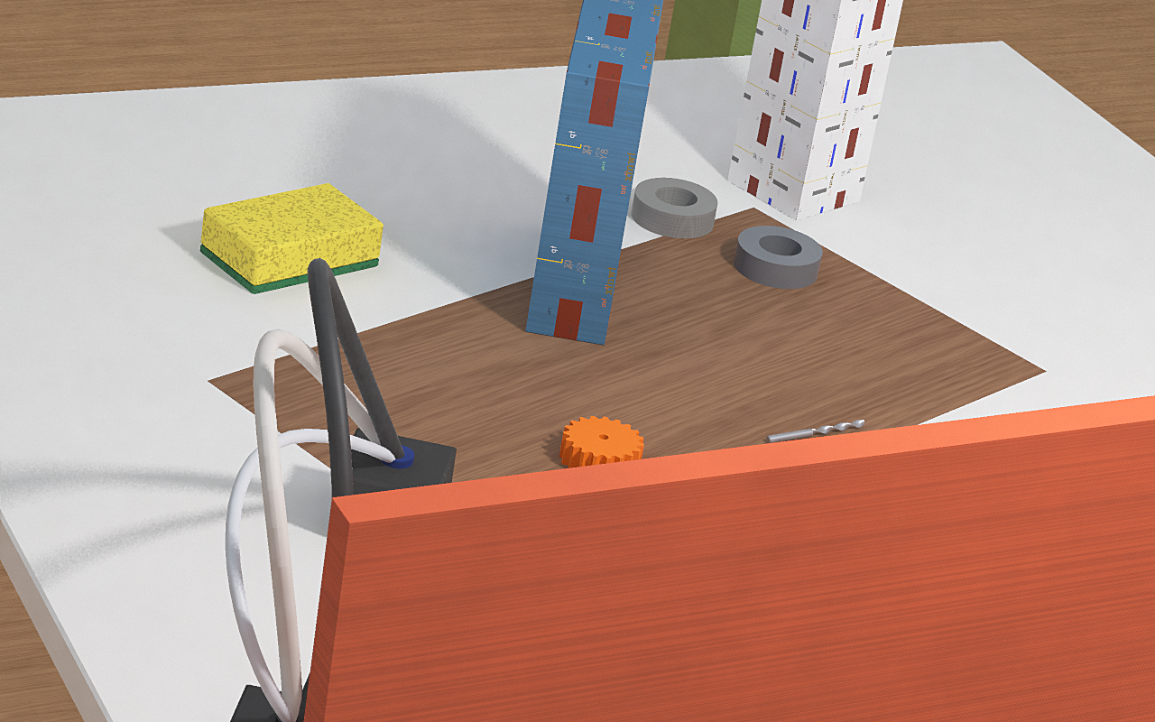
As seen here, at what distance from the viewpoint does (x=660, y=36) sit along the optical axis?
4205mm

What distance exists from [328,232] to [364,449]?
34.7 centimetres

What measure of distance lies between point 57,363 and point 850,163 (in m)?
0.668

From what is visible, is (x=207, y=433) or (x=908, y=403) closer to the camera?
(x=207, y=433)

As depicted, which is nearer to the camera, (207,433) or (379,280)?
(207,433)

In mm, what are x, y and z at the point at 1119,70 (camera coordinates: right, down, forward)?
(795, -426, 4349)

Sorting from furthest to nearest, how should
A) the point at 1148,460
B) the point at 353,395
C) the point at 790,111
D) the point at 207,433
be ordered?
the point at 790,111 → the point at 207,433 → the point at 353,395 → the point at 1148,460

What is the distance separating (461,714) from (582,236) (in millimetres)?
733

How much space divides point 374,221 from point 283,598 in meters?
0.629

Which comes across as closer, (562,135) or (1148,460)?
(1148,460)

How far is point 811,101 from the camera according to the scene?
7.237 feet

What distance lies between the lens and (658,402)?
1.970m

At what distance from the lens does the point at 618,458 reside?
1.865 m

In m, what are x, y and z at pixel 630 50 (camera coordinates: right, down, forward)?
(0.035, -0.207, 1.982)

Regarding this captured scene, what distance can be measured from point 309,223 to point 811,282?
374mm

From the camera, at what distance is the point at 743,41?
3.513m

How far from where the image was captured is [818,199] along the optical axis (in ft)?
7.395

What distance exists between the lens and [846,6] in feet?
7.114

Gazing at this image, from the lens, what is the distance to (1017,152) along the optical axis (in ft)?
7.951

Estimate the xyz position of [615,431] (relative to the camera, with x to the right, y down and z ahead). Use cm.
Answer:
(2.4, 4.5, 189.3)

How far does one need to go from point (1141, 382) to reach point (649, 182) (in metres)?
0.395

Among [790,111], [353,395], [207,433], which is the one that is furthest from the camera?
[790,111]

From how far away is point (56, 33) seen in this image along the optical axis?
153.86 inches
